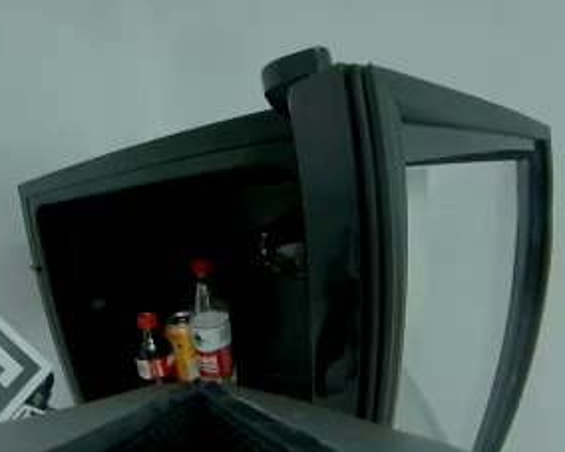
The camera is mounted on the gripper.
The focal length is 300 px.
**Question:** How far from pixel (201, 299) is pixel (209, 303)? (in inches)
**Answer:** That's roughly 0.5 inches.

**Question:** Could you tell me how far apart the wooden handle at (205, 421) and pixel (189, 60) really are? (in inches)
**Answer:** I'd need a view that shows the wooden handle, and this one doesn't.

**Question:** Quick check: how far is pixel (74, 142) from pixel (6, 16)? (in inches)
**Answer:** I'd say 15.1 inches.

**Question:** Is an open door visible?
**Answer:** Yes.

